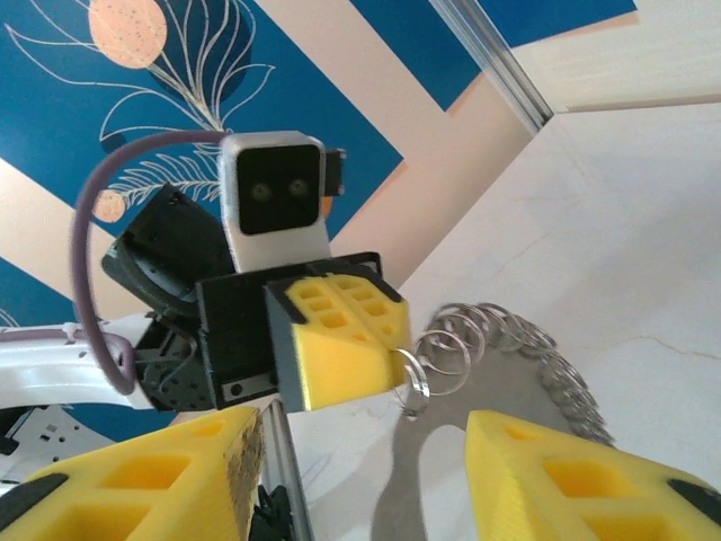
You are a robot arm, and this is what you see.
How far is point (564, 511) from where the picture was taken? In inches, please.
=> 2.2 in
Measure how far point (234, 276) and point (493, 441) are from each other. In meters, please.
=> 0.152 m
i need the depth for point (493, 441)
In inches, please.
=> 3.0 in
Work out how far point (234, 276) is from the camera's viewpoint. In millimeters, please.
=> 203 mm
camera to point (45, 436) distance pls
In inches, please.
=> 16.3 in
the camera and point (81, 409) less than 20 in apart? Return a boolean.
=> false
